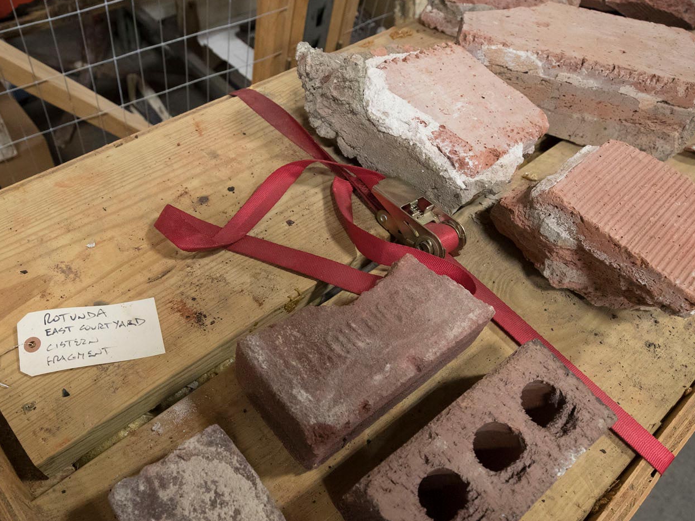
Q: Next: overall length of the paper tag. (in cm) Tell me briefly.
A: Estimated 11.2 centimeters.
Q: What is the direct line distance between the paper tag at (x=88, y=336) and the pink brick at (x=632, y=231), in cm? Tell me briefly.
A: Somewhere around 45.2 centimeters.
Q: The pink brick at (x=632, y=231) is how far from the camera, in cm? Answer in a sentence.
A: I'd estimate 55.0 centimeters.
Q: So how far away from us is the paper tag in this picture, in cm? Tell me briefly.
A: 52.8 centimeters or so.
